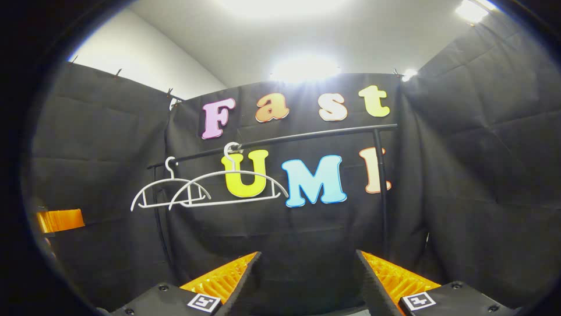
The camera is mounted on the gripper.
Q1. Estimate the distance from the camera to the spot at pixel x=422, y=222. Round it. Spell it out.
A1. Eighty-two centimetres

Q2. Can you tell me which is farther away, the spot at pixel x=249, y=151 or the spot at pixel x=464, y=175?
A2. The spot at pixel x=249, y=151

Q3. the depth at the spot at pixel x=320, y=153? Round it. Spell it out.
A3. One hundred four centimetres

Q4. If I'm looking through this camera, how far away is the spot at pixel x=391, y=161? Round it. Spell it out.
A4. Ninety-five centimetres

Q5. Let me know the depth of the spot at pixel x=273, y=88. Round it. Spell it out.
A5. One hundred twenty-one centimetres

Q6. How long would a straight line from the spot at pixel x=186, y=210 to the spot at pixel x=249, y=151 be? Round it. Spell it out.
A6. Fifty-nine centimetres

